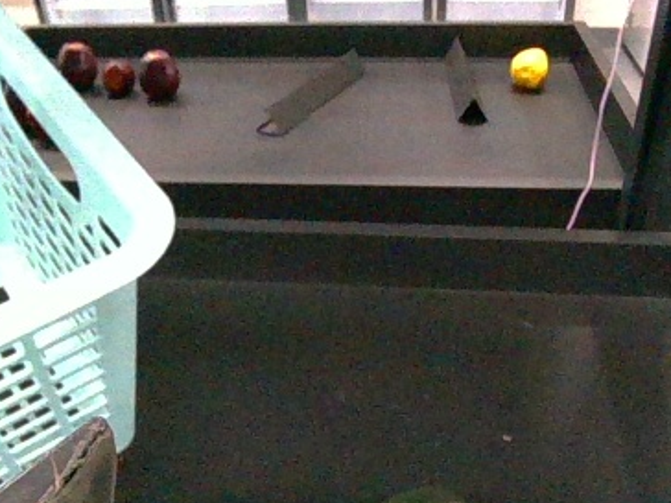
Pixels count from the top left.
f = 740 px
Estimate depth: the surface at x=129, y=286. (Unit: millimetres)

299 millimetres

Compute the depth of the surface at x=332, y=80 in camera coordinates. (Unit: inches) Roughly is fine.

54 inches

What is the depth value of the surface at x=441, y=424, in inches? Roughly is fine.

25 inches

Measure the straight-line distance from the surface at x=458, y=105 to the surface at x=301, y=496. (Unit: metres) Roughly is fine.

0.84 metres

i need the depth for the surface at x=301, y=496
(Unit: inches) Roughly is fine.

23 inches

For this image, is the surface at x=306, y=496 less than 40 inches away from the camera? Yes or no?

Yes

